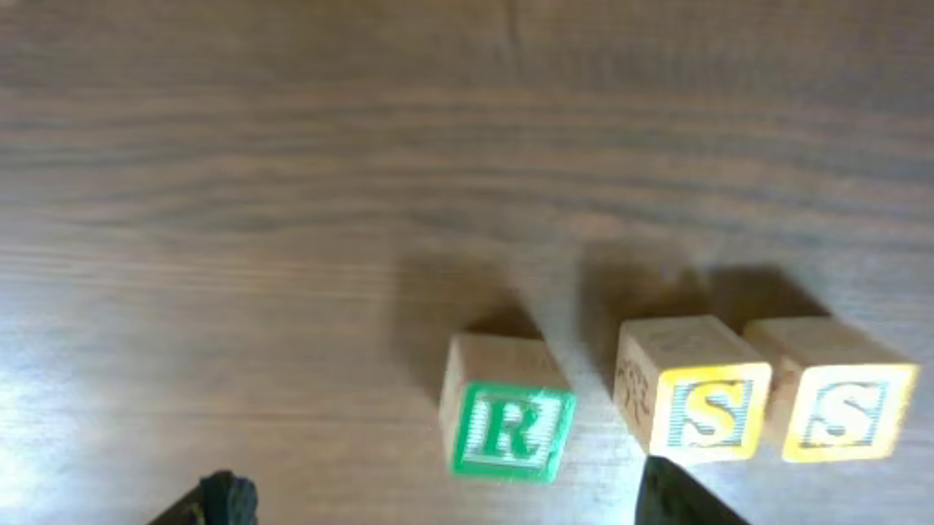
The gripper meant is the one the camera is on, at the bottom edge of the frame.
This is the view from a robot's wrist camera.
By how much, and which way, is the cube seen at <690, 371> off to the side of the gripper in millimeters? Just the number. Positive means right. -> +70
After a 140 mm push forward along its pointing axis, is the end effector still shy of the cube seen at <690, 371>? -> No.
Is the block seen at <846, 380> positioned to the left or right of the gripper in this frame? -> right
In the direction the gripper is pointing, how far off is the block seen at <846, 380> in millimeters? Just the number. -> 61
